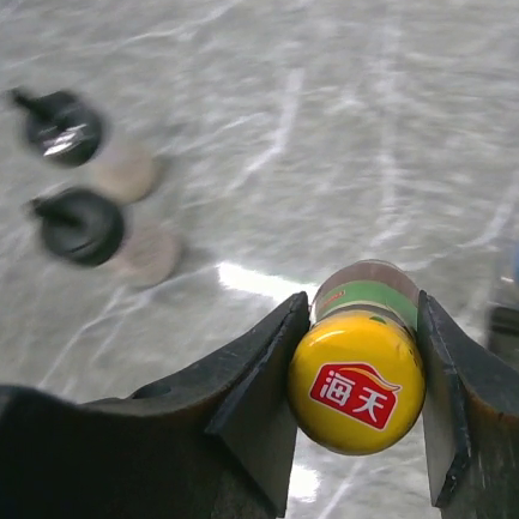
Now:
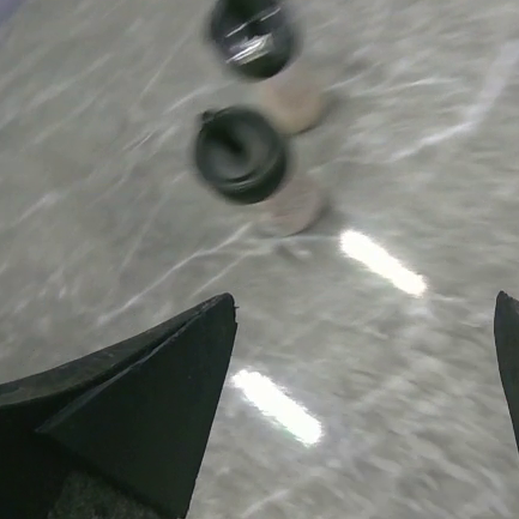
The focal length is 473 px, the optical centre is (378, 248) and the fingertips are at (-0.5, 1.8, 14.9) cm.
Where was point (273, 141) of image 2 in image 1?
[105, 208]
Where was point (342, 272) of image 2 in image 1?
[213, 297]
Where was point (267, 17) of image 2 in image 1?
[70, 113]
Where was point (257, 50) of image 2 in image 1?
[71, 142]
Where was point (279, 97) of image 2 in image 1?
[112, 173]
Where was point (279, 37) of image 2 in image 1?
[89, 126]
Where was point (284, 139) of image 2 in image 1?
[123, 205]
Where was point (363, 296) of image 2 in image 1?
[236, 309]
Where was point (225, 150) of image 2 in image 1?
[66, 227]
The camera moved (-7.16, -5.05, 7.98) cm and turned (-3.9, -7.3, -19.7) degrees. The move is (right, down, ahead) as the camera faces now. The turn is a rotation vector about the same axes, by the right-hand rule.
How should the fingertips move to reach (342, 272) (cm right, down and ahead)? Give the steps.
In image 1: (213, 297)
Lens distortion: small
Corrected for the turn = (213, 297) rotated by (3.9, 7.3, 19.7) degrees = (276, 218)
Shift in x = 276 − 342 = -66 px
Pixels from centre = 276 − 378 = -102 px
Depth = (focal length × move right − pixels from centre × move ahead) ÷ shift = (473 × (-7.16) − (-102) × 7.98) ÷ (-66) = (-3386.68 − (-813.96)) ÷ (-66) = -2572.72 ÷ (-66) = 39.0 cm
Right of the camera = (x − centre x) × depth ÷ focal length = (342 − 378) × 39.0 ÷ 473 = -3.0 cm
Down from the camera = (y − centre y) × depth ÷ focal length = (272 − 248) × 39.0 ÷ 473 = 2.0 cm
From the fingertips = (right, down, depth) − fingertips = (-3.0, 2.0, 39.0) − (-0.5, 1.8, 14.9) = (-2.5, 0.2, 24.1) cm
Between the fingers? no
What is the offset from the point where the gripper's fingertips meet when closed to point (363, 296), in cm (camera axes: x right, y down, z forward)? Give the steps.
In image 1: (236, 309)
Lens distortion: small
Corrected for the turn = (236, 309) rotated by (3.9, 7.3, 19.7) degrees = (293, 236)
Shift in x = 293 − 363 = -70 px
Pixels from centre = 293 − 378 = -85 px
Depth = (focal length × move right − pixels from centre × move ahead) ÷ shift = (473 × (-7.16) − (-85) × 7.98) ÷ (-70) = (-3386.68 − (-678.3)) ÷ (-70) = -2708.38 ÷ (-70) = 38.7 cm
Right of the camera = (x − centre x) × depth ÷ focal length = (363 − 378) × 38.7 ÷ 473 = -1.2 cm
Down from the camera = (y − centre y) × depth ÷ focal length = (296 − 248) × 38.7 ÷ 473 = 3.9 cm
From the fingertips = (right, down, depth) − fingertips = (-1.2, 3.9, 38.7) − (-0.5, 1.8, 14.9) = (-0.7, 2.1, 23.8) cm
Between the fingers? no
